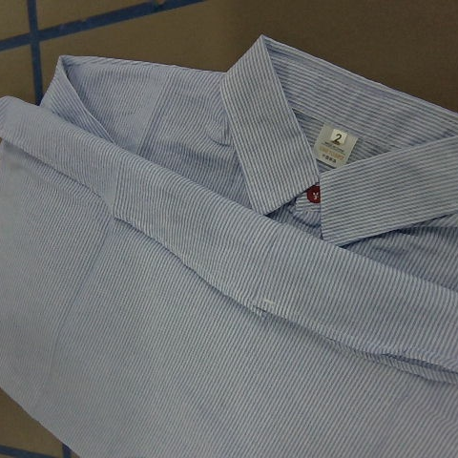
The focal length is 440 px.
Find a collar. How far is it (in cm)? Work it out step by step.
Location: (427, 176)
Endpoints: (320, 218), (374, 82)
Span in the image = sqrt((374 - 320)**2 + (218 - 82)**2) = 146 px
True span ~ 9.5 cm
Depth = focal length * true span / span in the image = 440 * 9.5 / 146 = 28.6 cm
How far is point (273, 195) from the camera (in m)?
0.308
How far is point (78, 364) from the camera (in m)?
0.379
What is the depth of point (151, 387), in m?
0.354
